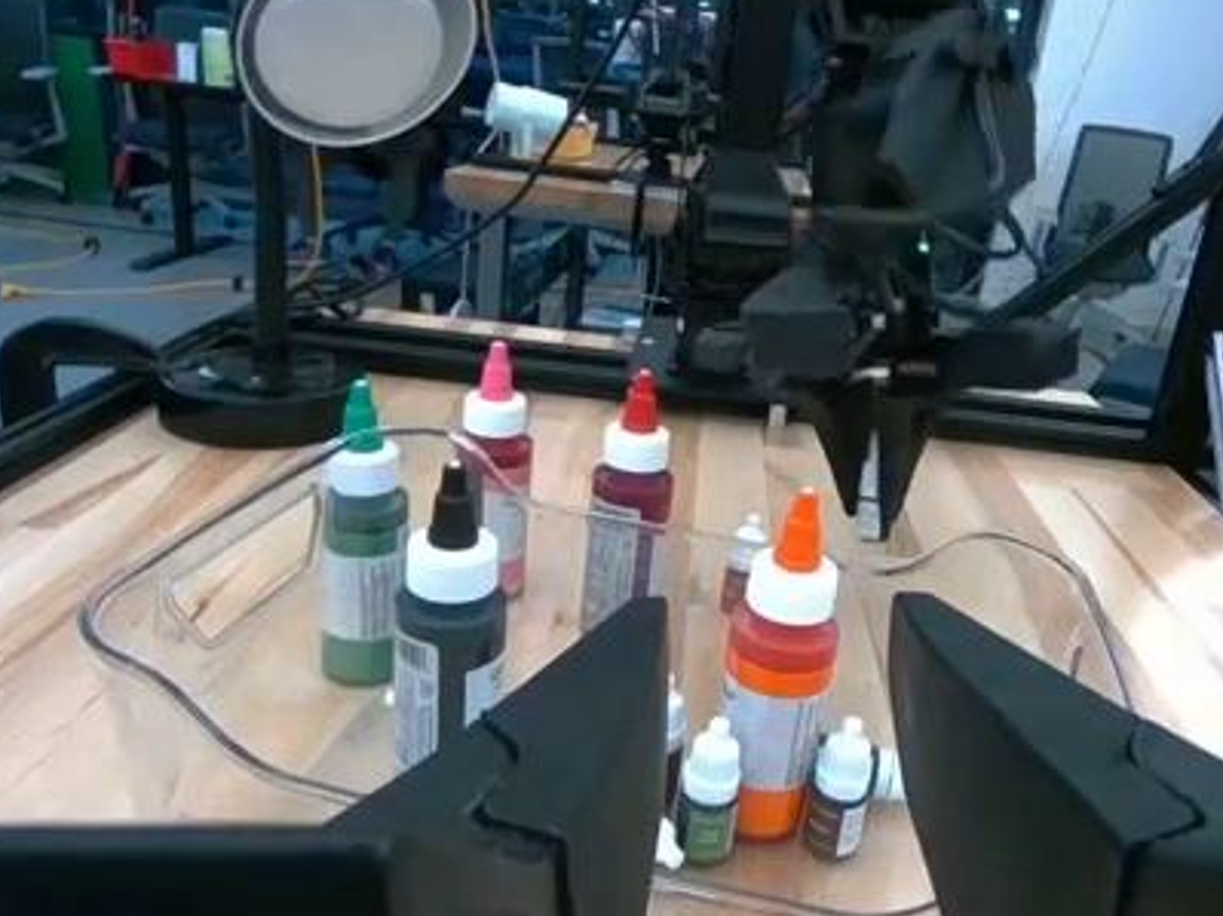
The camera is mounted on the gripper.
what length is the green bottle seen at [366, 503]
Roughly is fine. -> 120 mm
For my lab report, what is the width of the green bottle seen at [366, 503]? Roughly is fine. -> 30 mm
Who is nearer to the camera, the green bottle seen at [366, 503] or the white cap seen at [712, 770]? -> The white cap
